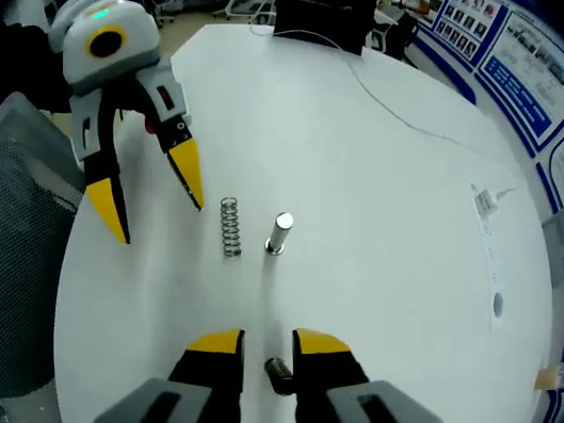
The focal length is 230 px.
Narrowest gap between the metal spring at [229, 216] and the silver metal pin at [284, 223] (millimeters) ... 22 millimetres
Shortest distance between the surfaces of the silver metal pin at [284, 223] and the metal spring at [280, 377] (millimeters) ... 88 millimetres
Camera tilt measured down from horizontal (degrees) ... 62 degrees
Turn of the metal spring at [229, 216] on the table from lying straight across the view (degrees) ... 82 degrees
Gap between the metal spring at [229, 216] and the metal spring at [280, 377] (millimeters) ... 92 millimetres
